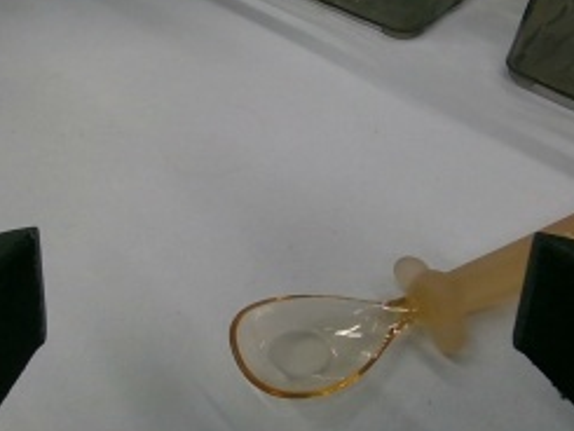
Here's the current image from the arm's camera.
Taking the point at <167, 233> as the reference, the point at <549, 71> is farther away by 3.1 centimetres.
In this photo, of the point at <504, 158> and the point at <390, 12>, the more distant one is the point at <390, 12>.
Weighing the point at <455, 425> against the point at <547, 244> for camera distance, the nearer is the point at <547, 244>.
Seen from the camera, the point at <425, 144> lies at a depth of 18.2 centimetres.
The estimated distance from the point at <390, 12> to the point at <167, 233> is 13.3 centimetres.
